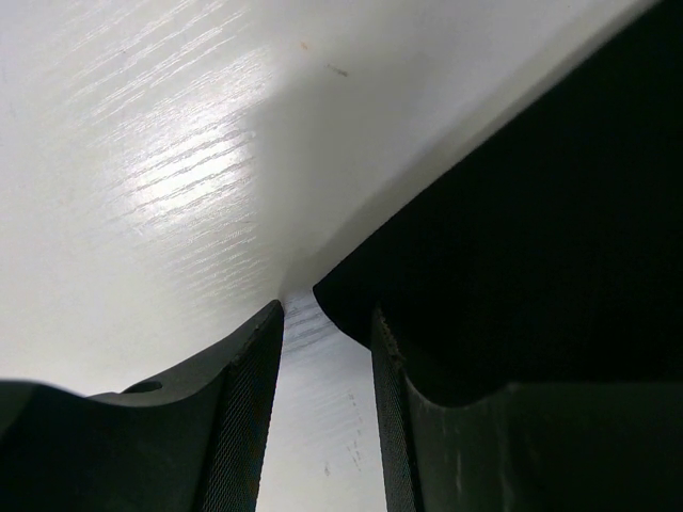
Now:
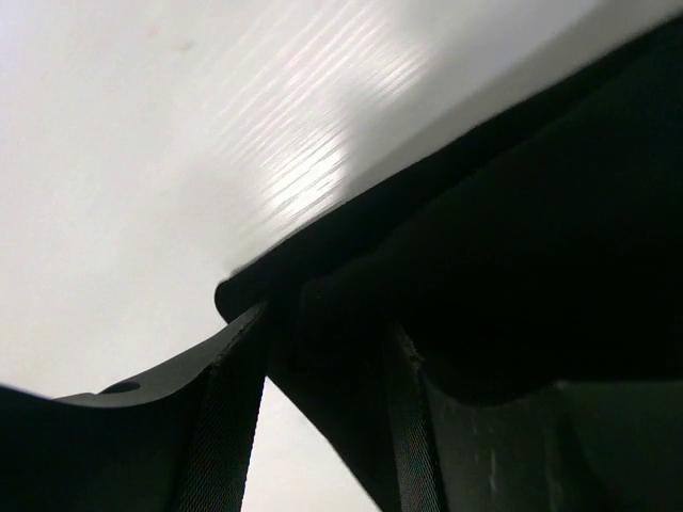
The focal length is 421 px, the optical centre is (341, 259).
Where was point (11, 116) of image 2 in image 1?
[32, 91]
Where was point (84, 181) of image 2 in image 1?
[127, 194]
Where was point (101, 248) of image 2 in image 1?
[122, 276]
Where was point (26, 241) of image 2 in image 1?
out of view
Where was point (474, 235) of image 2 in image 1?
[565, 310]
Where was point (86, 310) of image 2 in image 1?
[65, 350]
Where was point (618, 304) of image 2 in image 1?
[650, 373]
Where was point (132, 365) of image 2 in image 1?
hidden
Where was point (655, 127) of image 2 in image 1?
out of view
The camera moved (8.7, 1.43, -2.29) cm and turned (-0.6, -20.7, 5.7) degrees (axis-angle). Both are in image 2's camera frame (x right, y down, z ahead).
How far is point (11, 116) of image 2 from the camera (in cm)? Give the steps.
In image 1: (32, 91)
Lens distortion: small
Without the rotation = (32, 91) rotated by (0.6, 20.7, -5.7) degrees = (211, 134)
Disparity in x = 211 - 11 = 200 px
Pixels from centre = 211 - 341 = -130 px
Depth = (focal length * move right - pixels from centre * move ahead) / disparity = (421 * 8.7 - (-130) * (-2.29)) / 200 = (3662.7 - 297.7) / 200 = 3365 / 200 = 16.8 cm
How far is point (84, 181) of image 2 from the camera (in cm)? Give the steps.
In image 1: (127, 194)
Lens distortion: small
Without the rotation = (127, 194) rotated by (0.6, 20.7, -5.7) degrees = (290, 209)
Disparity in x = 290 - 84 = 206 px
Pixels from centre = 290 - 341 = -51 px
Depth = (focal length * move right - pixels from centre * move ahead) / disparity = (421 * 8.7 - (-51) * (-2.29)) / 206 = (3662.7 - 116.79) / 206 = 3545.91 / 206 = 17.2 cm
